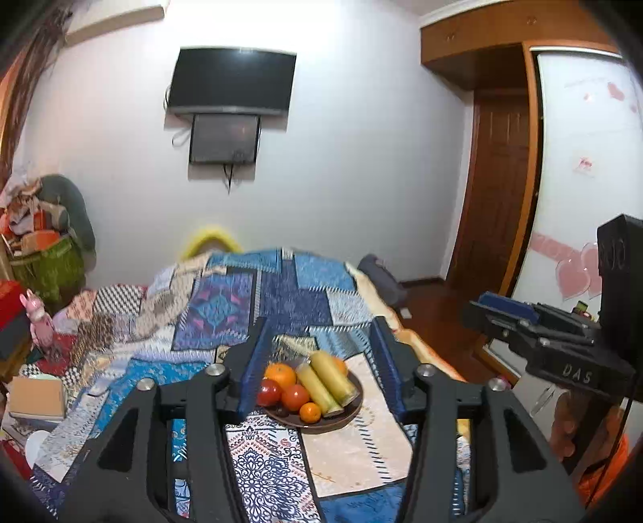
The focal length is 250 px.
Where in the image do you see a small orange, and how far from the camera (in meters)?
(310, 412), 0.331 meters

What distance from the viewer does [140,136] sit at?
102.5 centimetres

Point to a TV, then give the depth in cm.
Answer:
[231,82], 107.0 cm

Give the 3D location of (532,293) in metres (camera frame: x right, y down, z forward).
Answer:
(1.153, 0.183, 0.983)

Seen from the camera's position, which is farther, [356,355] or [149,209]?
[149,209]

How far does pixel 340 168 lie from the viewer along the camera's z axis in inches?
62.51

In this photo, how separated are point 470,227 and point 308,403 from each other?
2.235 meters

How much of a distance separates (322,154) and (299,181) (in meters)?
0.230

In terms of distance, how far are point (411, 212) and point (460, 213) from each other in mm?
613

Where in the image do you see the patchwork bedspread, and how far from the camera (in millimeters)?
[273,293], 696 millimeters

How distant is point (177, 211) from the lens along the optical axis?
1286 mm

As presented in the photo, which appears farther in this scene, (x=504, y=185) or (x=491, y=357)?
(x=504, y=185)

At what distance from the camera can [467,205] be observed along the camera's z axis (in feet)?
6.619

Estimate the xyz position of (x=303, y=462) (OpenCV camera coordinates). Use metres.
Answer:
(-0.027, 0.288, 0.264)

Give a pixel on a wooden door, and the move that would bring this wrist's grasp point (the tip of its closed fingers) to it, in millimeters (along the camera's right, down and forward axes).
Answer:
[498, 193], offset (1518, -602, 1548)

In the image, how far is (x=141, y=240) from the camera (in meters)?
1.241

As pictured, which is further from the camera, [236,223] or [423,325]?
[423,325]

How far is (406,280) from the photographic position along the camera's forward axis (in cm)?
223.8

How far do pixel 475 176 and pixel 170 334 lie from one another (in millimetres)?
2457

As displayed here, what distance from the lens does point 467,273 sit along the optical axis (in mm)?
2054

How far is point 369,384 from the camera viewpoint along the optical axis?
0.437 metres
